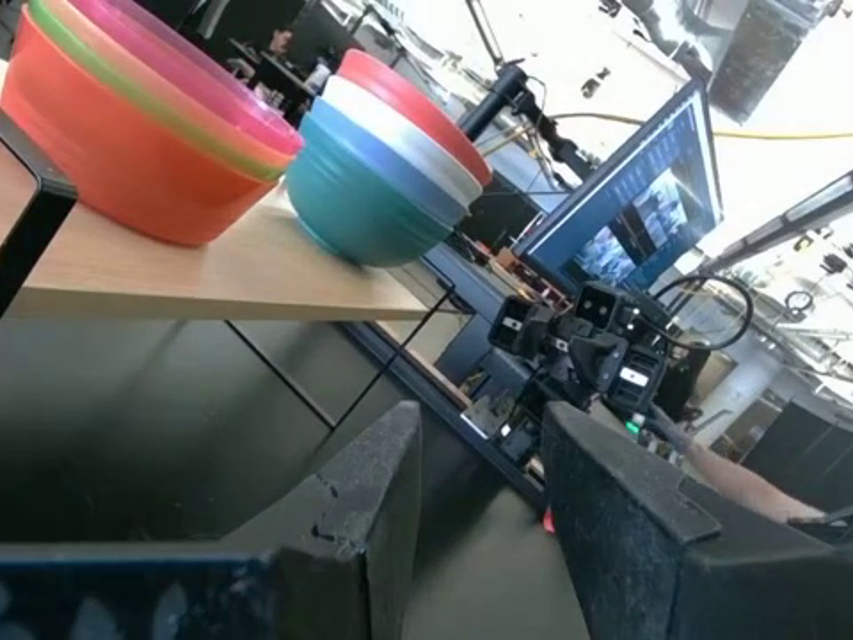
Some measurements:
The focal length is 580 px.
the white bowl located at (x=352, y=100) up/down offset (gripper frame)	6.7 centimeters up
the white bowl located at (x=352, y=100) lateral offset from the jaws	6.5 centimeters left
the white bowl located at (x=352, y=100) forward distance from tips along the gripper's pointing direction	32.7 centimeters
